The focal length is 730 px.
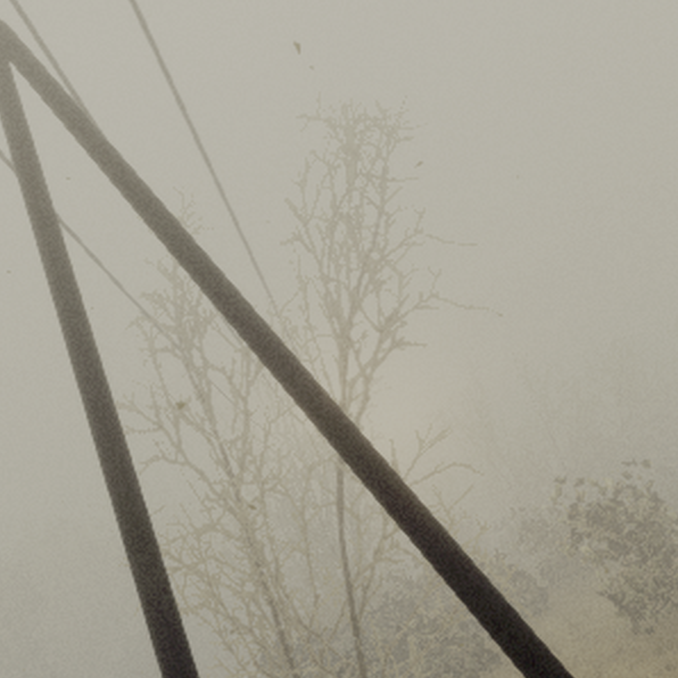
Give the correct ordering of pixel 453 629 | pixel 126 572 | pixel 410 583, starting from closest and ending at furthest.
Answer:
pixel 453 629 → pixel 410 583 → pixel 126 572

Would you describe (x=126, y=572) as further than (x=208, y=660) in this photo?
No

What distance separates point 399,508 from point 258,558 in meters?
7.32

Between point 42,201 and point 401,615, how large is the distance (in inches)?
902

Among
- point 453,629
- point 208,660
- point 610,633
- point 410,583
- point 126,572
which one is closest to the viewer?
point 610,633

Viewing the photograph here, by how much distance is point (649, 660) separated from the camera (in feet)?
51.6

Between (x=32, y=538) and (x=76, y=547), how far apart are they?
130 inches

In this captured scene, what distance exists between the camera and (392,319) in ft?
40.7

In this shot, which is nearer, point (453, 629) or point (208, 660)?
point (453, 629)

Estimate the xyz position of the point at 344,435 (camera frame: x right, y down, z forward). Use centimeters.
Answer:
(1, 75, 553)

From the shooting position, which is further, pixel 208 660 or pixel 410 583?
pixel 208 660

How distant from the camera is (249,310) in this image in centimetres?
587

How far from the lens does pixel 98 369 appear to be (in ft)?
19.3

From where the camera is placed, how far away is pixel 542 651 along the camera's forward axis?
16.7ft

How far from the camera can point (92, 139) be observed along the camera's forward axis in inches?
251

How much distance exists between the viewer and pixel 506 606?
204 inches

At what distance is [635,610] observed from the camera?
59.1ft

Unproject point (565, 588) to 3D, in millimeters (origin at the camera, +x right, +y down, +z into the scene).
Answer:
(8410, 9568, 28333)
